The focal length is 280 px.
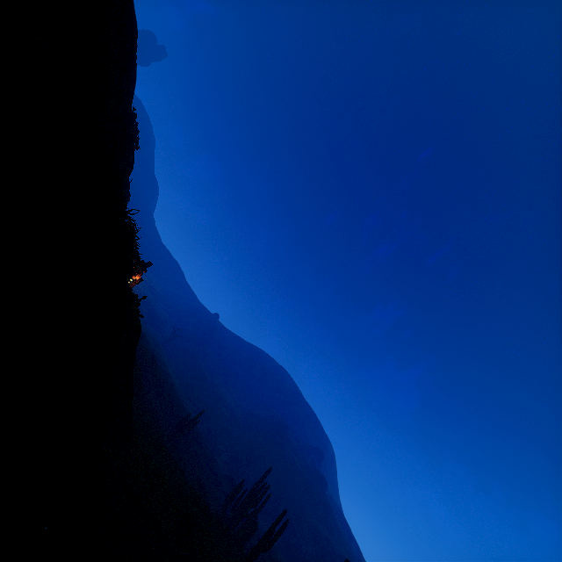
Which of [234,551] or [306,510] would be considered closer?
[234,551]

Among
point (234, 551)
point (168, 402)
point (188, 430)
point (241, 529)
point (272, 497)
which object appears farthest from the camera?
point (272, 497)

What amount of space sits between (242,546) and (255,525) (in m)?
1.63

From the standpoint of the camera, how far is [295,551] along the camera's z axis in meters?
43.6

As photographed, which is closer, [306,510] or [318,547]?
[318,547]

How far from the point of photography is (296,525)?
156ft

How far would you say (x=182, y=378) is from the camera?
207 ft

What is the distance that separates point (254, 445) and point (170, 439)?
37.5 m

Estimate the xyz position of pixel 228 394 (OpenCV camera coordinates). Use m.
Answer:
(-14.02, 30.50, 75.38)

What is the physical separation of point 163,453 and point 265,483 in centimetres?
1063

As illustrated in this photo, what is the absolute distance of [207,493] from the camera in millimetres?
24188

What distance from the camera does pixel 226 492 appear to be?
35812mm

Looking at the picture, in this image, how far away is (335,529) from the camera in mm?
56375

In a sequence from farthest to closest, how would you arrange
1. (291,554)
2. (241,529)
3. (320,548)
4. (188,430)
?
(320,548), (291,554), (188,430), (241,529)

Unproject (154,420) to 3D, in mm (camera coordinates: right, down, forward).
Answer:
(-11162, 12244, 24719)

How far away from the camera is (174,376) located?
200 feet

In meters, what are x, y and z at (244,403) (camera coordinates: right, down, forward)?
(-10.25, 34.44, 79.00)

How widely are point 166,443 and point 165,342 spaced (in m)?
49.0

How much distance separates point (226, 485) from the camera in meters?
37.2

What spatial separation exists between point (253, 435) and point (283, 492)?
13037 millimetres

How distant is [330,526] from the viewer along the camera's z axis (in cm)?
5556

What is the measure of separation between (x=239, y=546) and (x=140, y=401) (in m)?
12.8

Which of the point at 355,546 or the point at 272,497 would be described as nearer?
the point at 272,497
